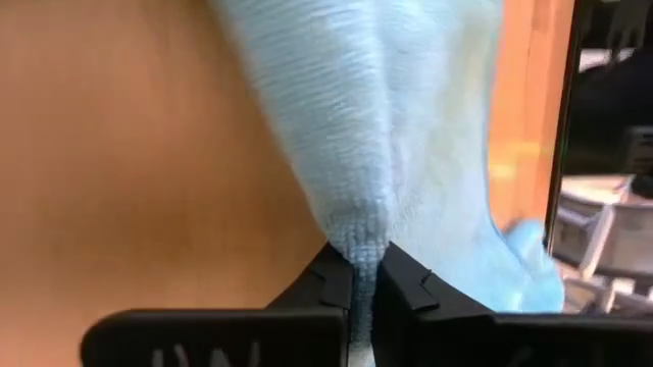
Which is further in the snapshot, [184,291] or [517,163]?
[517,163]

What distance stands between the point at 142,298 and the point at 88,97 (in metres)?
0.053

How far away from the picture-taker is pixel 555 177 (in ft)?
1.052

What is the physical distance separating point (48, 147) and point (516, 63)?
251mm

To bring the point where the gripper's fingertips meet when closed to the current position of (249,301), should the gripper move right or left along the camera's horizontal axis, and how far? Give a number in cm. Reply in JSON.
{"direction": "left", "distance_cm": 3.7}

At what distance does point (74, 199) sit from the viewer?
0.077 meters

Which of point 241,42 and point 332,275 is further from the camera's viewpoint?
point 241,42

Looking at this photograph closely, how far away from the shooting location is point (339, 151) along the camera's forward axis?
95 mm

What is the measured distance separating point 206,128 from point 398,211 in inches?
3.79

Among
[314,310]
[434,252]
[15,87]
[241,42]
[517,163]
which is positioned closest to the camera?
[314,310]

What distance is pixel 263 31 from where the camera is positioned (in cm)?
9.2

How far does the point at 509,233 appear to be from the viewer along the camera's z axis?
255mm

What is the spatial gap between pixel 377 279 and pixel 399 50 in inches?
3.83

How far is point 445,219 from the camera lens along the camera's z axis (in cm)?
18.4

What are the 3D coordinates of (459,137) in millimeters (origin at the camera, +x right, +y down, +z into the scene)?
(71, -27, 181)

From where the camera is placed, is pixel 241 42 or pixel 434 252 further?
pixel 434 252

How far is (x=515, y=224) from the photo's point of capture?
0.265m

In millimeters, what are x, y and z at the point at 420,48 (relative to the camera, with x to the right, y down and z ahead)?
(40, -61, 145)

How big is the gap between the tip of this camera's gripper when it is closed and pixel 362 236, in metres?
0.017

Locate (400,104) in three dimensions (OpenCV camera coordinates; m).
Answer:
(0.031, -0.036, 0.142)

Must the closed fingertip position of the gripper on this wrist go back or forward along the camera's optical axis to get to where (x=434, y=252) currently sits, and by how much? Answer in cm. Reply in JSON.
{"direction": "forward", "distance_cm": 7.2}

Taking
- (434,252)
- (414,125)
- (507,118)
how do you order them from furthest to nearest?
(507,118)
(434,252)
(414,125)

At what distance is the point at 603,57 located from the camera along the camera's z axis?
29.1cm

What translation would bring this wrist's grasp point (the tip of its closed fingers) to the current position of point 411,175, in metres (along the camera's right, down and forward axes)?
(0.030, -0.024, 0.050)

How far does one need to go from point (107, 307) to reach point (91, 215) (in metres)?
0.025

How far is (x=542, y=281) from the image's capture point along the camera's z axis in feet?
0.910

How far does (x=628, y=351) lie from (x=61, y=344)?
0.109m
